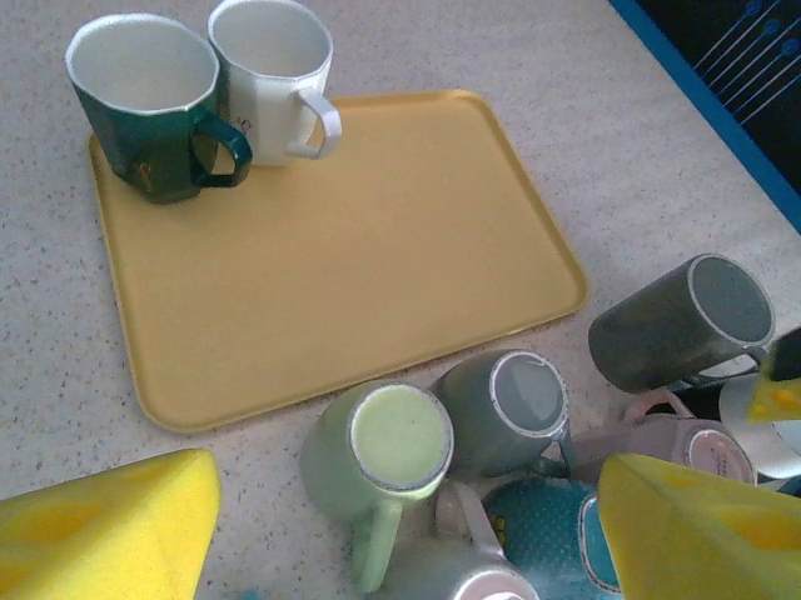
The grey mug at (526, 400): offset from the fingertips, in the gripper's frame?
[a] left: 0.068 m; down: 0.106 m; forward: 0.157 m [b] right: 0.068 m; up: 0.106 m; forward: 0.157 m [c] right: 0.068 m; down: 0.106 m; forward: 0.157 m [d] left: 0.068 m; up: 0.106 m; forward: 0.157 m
c
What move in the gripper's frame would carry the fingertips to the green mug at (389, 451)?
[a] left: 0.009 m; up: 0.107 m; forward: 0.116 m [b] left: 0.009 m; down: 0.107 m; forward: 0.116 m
b
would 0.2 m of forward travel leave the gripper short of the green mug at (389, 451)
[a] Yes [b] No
b
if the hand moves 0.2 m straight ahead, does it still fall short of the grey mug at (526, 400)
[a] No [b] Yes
a
